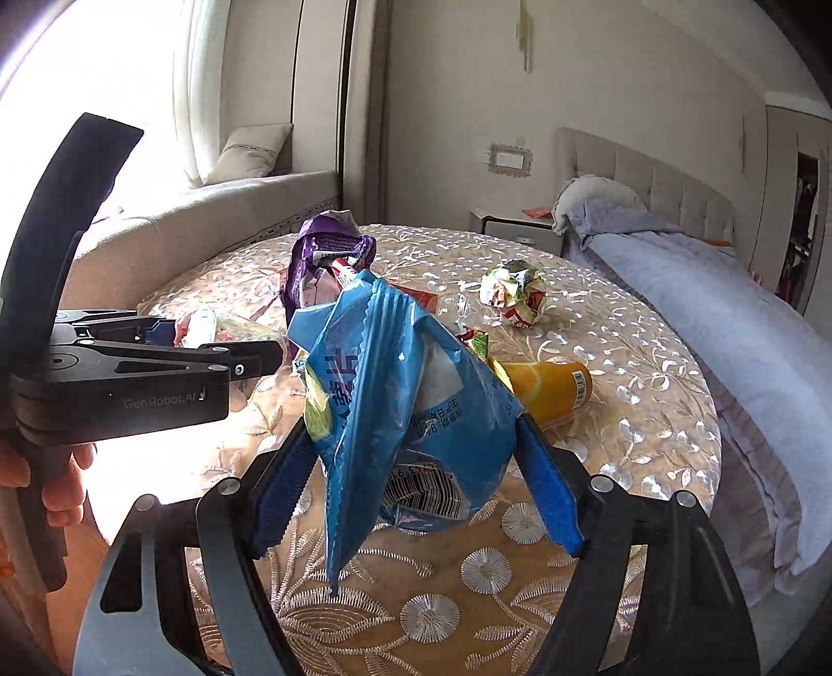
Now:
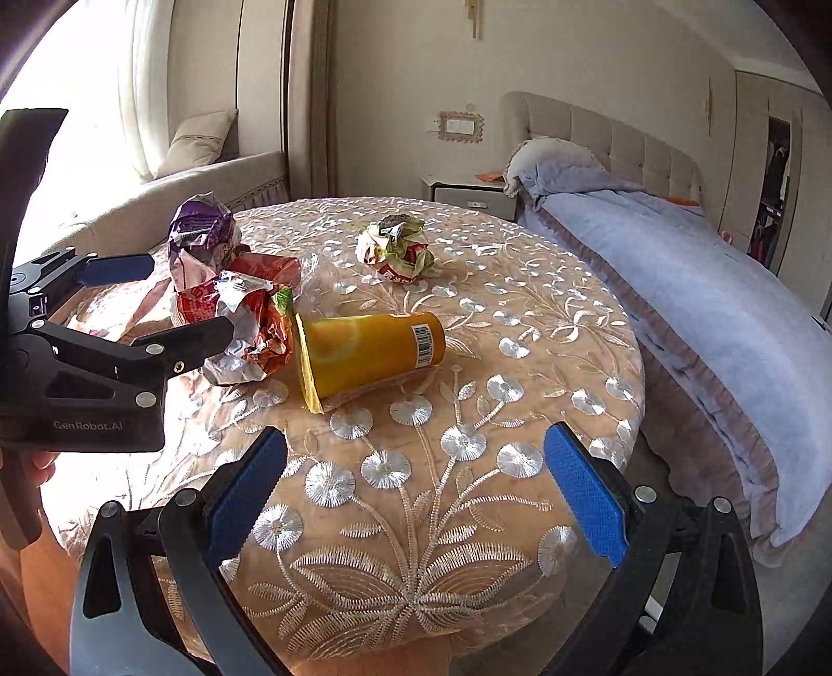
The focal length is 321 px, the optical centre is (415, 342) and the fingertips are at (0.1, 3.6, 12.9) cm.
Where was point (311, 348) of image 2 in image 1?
[514, 390]
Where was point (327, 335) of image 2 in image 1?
[520, 379]
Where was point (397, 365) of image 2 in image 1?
[561, 408]
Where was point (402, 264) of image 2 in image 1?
[527, 311]
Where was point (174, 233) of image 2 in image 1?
[310, 250]
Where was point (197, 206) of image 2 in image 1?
[331, 223]
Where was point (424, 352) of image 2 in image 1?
[579, 396]
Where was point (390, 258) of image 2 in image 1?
[519, 304]
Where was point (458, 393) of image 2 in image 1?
[600, 435]
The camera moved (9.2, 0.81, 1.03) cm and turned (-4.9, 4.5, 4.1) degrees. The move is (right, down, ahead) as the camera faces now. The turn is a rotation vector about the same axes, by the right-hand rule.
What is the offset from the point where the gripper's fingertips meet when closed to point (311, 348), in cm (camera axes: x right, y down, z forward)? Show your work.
Same point in image 1: (514, 390)
Lens distortion: small
Without the rotation = (514, 390) rotated by (4.9, -4.5, -4.1) degrees = (488, 355)
Disparity in x = 488 - 311 = 177 px
Pixels from centre = 488 - 415 = 73 px
Depth = (focal length * move right - pixels from centre * move ahead) / disparity = (321 * 9.2 - 73 * 1.03) / 177 = (2953.2 - 75.19) / 177 = 2878.01 / 177 = 16.3 cm
Right of the camera ~ -5.4 cm
Down from the camera ~ 0.3 cm
Offset = (right, down, depth) - fingertips = (-5.4, 0.3, 16.3) - (0.1, 3.6, 12.9) = (-5.5, -3.3, 3.4) cm
Would closing now pinch that exact spot? no
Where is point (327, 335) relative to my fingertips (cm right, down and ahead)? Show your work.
Same point in image 1: (520, 379)
Lens distortion: small
Without the rotation = (520, 379) rotated by (4.9, -4.5, -4.1) degrees = (494, 344)
Disparity in x = 494 - 327 = 167 px
Pixels from centre = 494 - 415 = 79 px
Depth = (focal length * move right - pixels from centre * move ahead) / disparity = (321 * 9.2 - 79 * 1.03) / 167 = (2953.2 - 81.37) / 167 = 2871.83 / 167 = 17.2 cm
Right of the camera = (x - centre x) * depth / focal length = (327 - 415) * 17.2 / 321 = -4.7 cm
Down from the camera = (y - centre y) * depth / focal length = (335 - 342) * 17.2 / 321 = -0.4 cm
Offset = (right, down, depth) - fingertips = (-4.7, -0.4, 17.2) - (0.1, 3.6, 12.9) = (-4.8, -4.0, 4.3) cm
Would closing now pinch that exact spot? no
